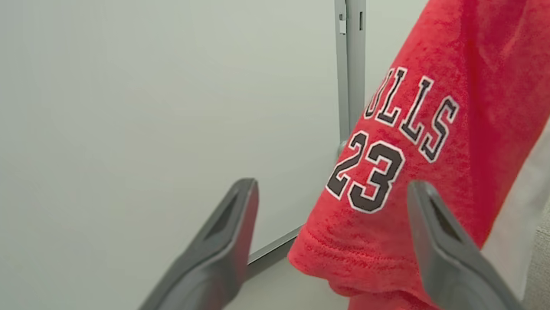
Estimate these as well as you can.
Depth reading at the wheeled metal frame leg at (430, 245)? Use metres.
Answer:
I can't spot any wheeled metal frame leg.
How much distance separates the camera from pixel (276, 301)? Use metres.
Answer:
Estimated at 0.734m.
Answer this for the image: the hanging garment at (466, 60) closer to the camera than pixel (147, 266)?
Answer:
Yes.
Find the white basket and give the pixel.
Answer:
No white basket in view, so I can't say.
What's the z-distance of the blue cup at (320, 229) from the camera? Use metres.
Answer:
I'd need a view that shows the blue cup, and this one doesn't.
